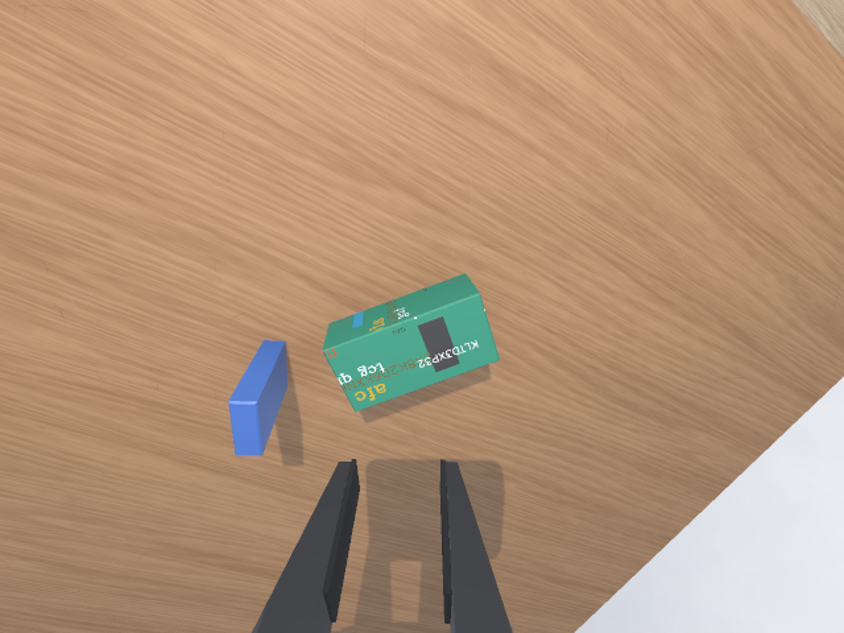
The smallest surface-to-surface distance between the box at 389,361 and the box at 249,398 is 3 cm.
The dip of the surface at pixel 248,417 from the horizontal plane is 0 deg.
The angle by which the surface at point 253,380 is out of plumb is 0 deg.
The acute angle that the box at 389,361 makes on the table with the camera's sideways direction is 19 deg.
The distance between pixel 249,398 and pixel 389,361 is 7 cm.
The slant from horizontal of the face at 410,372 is 0 deg.
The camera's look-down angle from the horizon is 65 deg.
